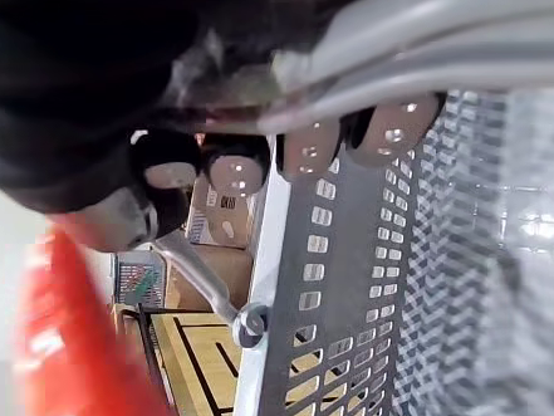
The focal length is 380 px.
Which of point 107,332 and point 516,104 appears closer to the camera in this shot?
point 107,332

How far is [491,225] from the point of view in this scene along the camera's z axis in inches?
11.71

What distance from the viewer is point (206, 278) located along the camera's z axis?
0.160m

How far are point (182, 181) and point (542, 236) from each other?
279mm

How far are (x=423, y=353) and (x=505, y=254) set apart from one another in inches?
3.79

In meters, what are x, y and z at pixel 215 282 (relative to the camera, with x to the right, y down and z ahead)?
(-0.028, 0.033, 0.173)

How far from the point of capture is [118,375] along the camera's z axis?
0.117 m

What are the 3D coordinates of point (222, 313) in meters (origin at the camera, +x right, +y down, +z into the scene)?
(-0.025, 0.049, 0.180)

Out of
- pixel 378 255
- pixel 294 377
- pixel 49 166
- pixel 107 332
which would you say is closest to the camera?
pixel 49 166

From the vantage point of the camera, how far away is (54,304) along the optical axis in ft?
0.380

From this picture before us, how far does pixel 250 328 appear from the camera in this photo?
18.1 centimetres

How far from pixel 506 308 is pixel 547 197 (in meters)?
0.082

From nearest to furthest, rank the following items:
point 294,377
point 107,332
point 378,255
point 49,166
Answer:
point 49,166 → point 107,332 → point 294,377 → point 378,255

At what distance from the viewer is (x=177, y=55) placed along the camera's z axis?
6.1cm

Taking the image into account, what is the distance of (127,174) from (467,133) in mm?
291

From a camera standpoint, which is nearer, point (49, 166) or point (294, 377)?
point (49, 166)

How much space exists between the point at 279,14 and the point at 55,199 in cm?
5.2

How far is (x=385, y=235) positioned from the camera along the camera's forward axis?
0.281m

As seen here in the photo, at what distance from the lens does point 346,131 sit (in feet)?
0.296

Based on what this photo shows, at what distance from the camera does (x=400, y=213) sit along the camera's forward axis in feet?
0.972

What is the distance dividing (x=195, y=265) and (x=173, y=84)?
0.098 m

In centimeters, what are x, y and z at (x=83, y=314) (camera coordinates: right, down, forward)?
(-6.2, 3.4, 11.9)

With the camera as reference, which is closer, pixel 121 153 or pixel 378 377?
pixel 121 153
